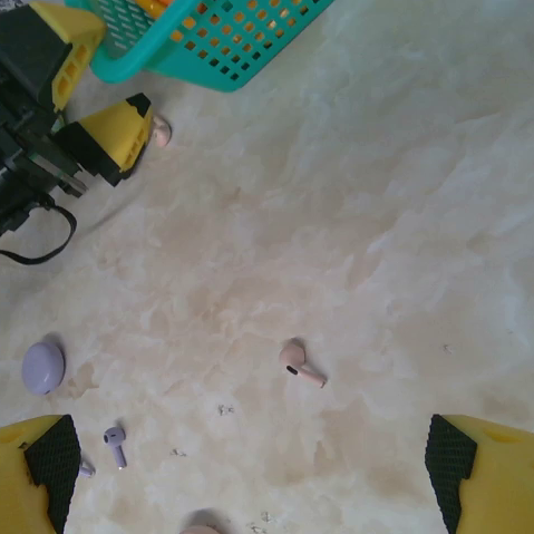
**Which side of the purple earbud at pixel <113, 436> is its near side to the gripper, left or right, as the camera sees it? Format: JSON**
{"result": "right"}

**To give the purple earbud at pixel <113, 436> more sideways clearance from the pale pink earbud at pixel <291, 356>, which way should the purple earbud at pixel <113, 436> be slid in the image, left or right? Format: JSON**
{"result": "left"}

